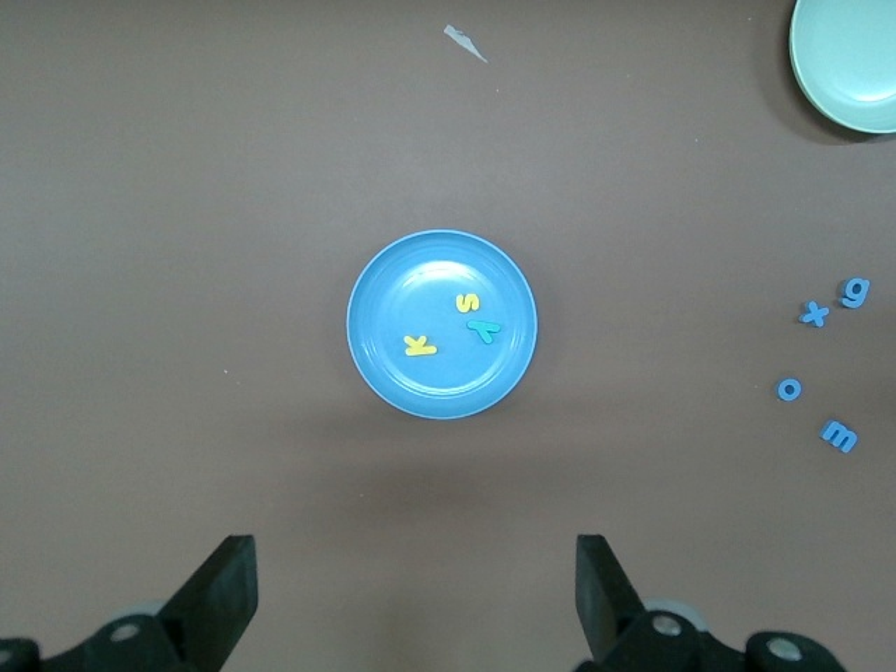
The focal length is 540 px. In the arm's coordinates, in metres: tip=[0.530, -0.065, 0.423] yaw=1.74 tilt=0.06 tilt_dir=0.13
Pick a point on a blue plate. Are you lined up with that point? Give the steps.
Blue plate: at (443, 321)
Spot straight below the gripper: (443, 343)
Gap right in the picture ≈ 0.000 m
Gap up in the picture ≈ 0.023 m
Picture right, in the arm's axes = (cos(yaw), sin(yaw)) = (cos(1.74), sin(1.74)) = (-0.168, 0.986)
Picture up, in the arm's axes = (-sin(yaw), cos(yaw)) = (-0.986, -0.168)
Move = gap right * picture right + gap up * picture up = 0.000 * (-0.168, 0.986) + 0.023 * (-0.986, -0.168) = (-0.023, -0.004) m
Target = tip + move = (0.530, -0.065) + (-0.023, -0.004) = (0.507, -0.069) m
Distance to move = sqrt((-0.023)^2 + (-0.004)^2) = 0.023 m
Lined up (within 0.02 m)? 0.023 >= 0.02, so no
